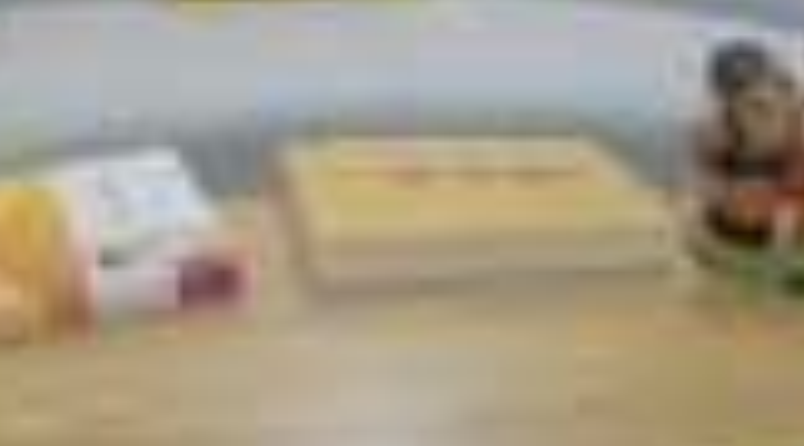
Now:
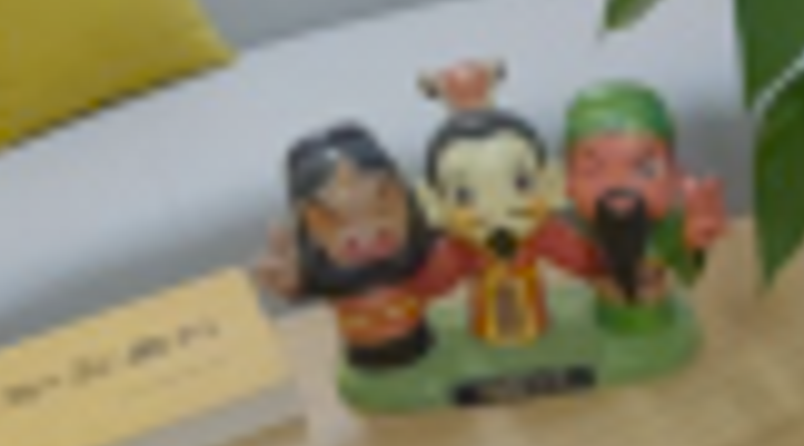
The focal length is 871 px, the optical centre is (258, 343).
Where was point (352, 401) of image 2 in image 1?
[704, 260]
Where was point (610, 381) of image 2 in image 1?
out of view
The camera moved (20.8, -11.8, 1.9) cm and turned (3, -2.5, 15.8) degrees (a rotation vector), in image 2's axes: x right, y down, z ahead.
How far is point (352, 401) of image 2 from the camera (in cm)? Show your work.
Match in image 1: (704, 260)
Lens distortion: too large to triangulate
Depth by eye ~ 40.7 cm
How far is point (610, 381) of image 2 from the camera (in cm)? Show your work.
Match in image 1: out of view, so can't triangulate
Depth by eye ~ 37.1 cm
